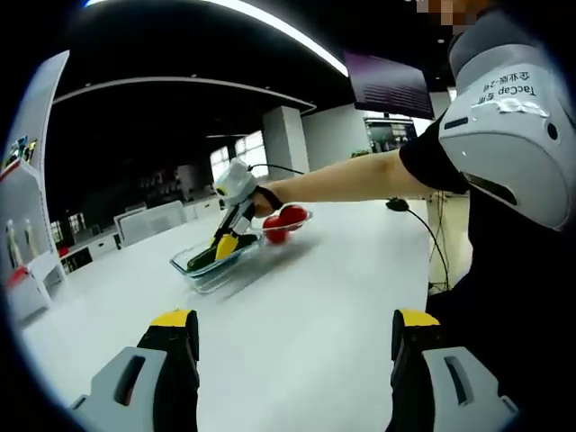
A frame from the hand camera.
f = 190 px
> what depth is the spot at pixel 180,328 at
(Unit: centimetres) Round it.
7 cm.
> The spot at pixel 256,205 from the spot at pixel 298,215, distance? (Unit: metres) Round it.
0.11 m.
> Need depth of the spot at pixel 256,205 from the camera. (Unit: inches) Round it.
16 in.
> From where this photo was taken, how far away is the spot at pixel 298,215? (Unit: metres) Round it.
0.47 m.
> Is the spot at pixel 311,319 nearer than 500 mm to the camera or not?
Yes.
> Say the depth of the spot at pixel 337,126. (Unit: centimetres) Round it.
433 cm.
